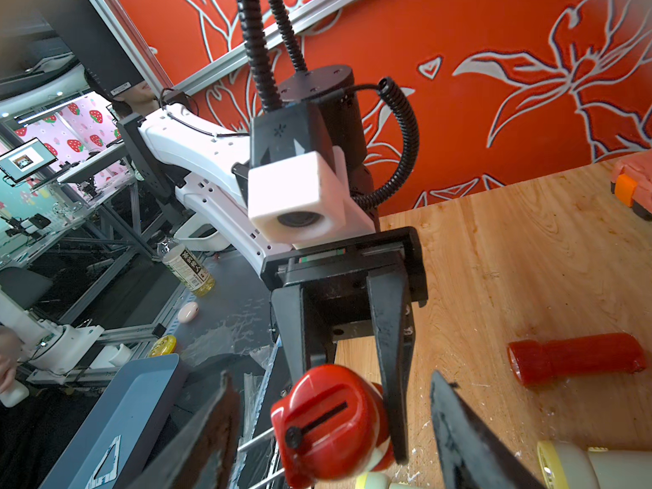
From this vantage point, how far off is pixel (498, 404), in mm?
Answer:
Maybe 343 mm.
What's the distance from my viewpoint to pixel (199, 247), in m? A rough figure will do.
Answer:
Somewhere near 0.93 m.
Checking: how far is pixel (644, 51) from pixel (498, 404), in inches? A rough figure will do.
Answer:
Close to 24 in.
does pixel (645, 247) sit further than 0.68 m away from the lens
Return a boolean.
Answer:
false
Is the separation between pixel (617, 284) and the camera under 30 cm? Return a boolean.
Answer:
false
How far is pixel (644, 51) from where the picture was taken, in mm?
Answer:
Depth: 462 mm.
